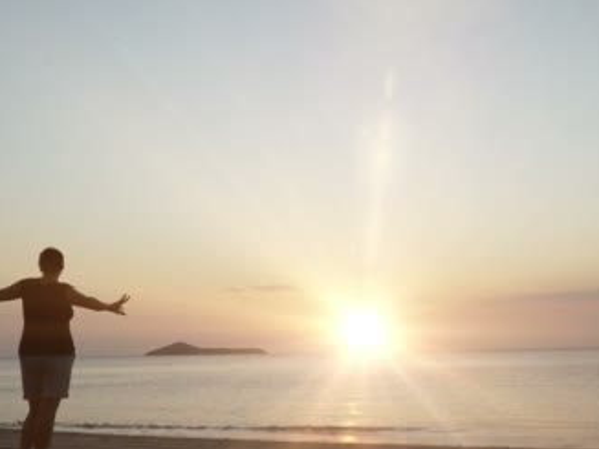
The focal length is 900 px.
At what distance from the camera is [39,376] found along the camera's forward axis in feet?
28.3

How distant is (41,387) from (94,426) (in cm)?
3031

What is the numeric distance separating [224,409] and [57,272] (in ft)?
156

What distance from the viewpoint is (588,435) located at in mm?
32627

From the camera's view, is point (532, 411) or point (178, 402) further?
point (178, 402)

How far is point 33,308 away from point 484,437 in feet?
85.3

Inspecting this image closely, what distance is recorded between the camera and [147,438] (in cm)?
1965

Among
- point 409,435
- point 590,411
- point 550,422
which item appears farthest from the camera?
point 590,411

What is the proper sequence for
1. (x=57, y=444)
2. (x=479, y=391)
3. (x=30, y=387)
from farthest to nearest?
(x=479, y=391) → (x=57, y=444) → (x=30, y=387)

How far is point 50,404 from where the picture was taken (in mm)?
8686

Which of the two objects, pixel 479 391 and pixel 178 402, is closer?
pixel 178 402

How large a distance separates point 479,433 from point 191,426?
1335cm

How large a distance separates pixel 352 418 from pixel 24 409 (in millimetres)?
20310

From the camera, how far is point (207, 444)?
17.6 m

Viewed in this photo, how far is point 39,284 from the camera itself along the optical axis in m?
8.69

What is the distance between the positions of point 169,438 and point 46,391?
11110mm

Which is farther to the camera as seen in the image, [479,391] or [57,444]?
[479,391]

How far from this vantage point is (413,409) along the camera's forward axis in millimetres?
51744

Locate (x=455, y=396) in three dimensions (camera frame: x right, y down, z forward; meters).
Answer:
(12.16, 13.43, 69.70)

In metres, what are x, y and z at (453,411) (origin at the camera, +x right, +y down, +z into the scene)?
(8.75, 10.61, 50.77)

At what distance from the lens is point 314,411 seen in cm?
5190

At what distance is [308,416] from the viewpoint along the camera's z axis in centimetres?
4660

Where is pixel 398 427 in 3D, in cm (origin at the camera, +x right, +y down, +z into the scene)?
(416, 851, 3767)
